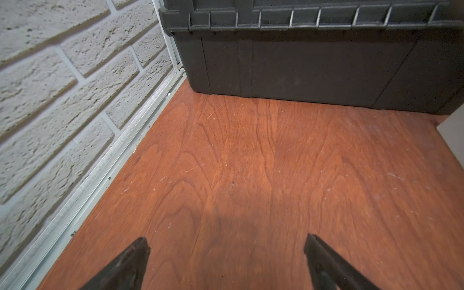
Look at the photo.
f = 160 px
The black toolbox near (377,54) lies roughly 22.2 cm from the fingertips.
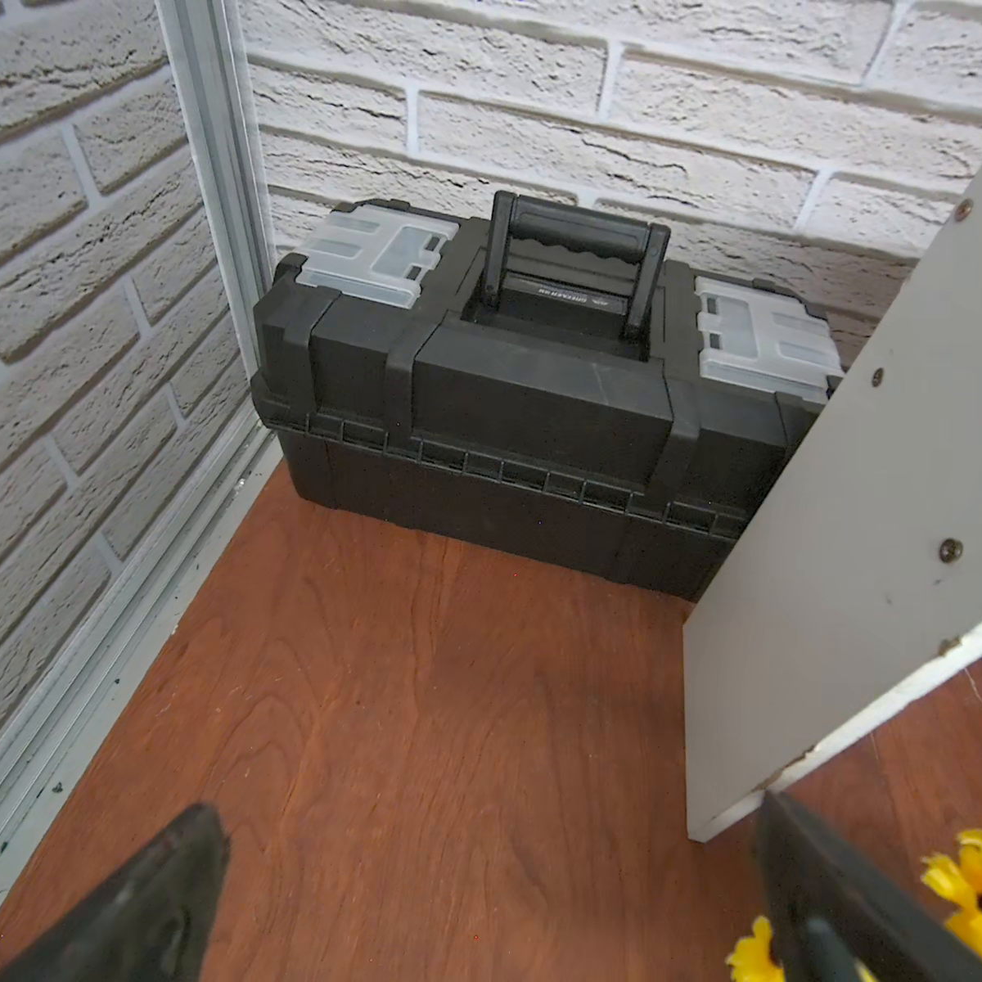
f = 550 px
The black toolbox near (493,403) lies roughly 27.5 cm from the fingertips.
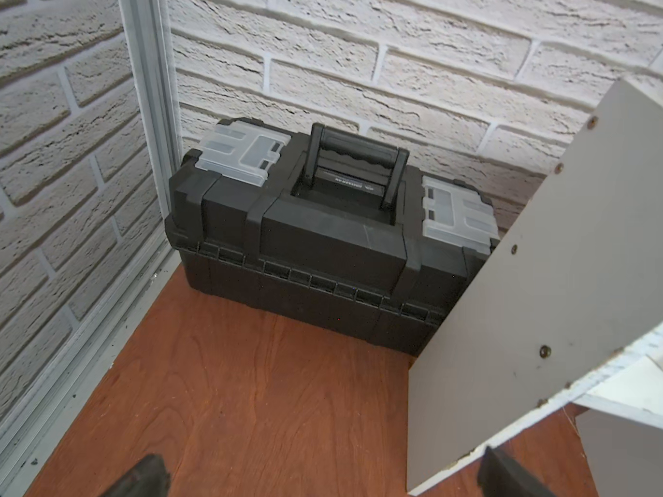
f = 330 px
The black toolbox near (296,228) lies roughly 27.6 cm from the fingertips.
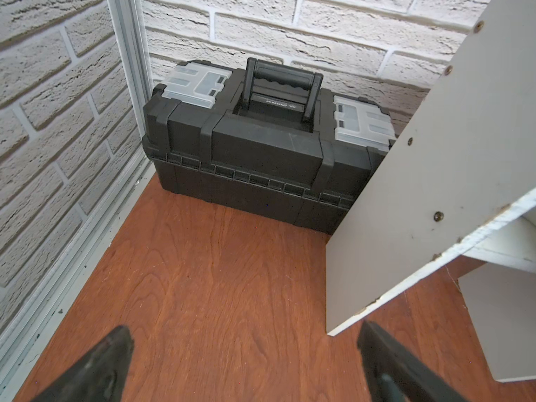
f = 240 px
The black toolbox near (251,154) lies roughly 28.0 cm from the fingertips.
